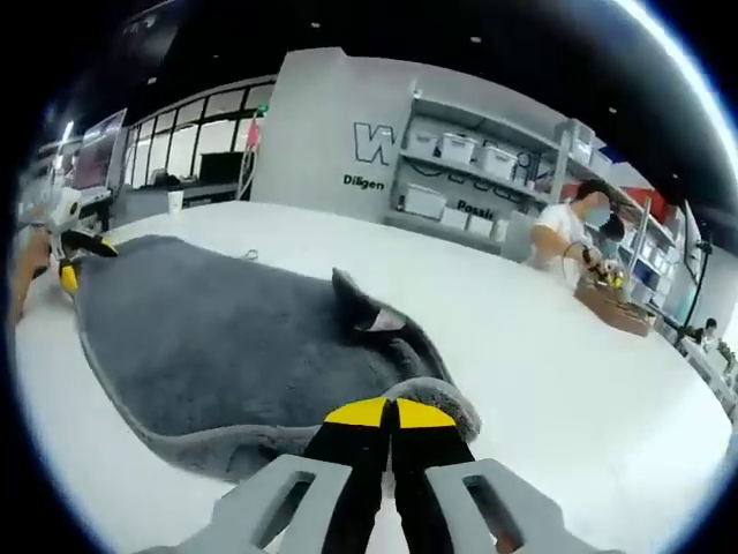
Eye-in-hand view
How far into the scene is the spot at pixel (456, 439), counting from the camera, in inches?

3 in.

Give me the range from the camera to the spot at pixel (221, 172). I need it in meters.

The camera is 2.58 m from the spot at pixel (221, 172).

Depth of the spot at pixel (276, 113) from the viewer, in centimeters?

About 217 cm.

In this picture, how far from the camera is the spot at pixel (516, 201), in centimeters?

237 cm, roughly.

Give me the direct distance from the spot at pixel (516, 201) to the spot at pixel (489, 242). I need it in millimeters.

Somewhere around 780 mm.

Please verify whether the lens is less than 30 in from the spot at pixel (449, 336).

yes

